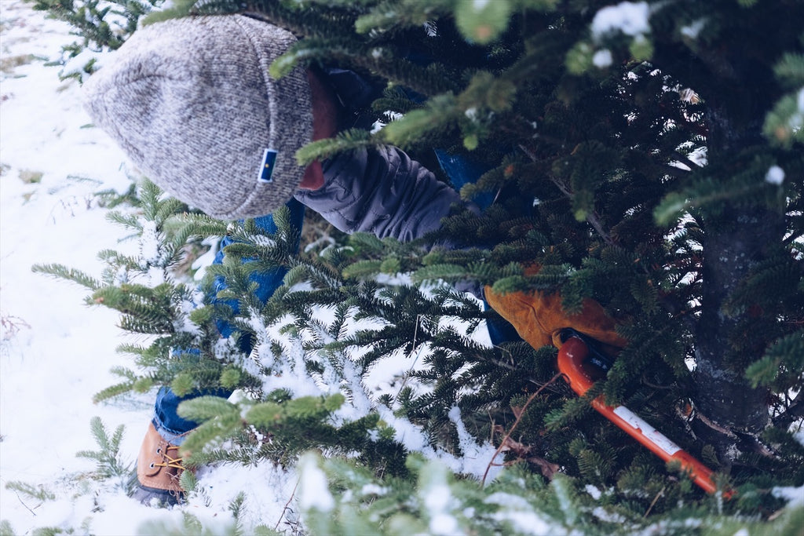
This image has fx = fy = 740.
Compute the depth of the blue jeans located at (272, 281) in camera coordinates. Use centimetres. 138.7 centimetres
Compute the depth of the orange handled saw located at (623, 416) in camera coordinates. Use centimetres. 105.1 centimetres
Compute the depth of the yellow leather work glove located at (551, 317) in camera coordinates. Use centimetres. 115.7 centimetres
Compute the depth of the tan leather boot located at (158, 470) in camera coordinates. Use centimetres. 147.3 centimetres
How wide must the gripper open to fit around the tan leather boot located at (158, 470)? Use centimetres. 9.4 centimetres
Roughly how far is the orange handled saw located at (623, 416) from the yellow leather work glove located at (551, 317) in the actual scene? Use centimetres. 18.8 centimetres
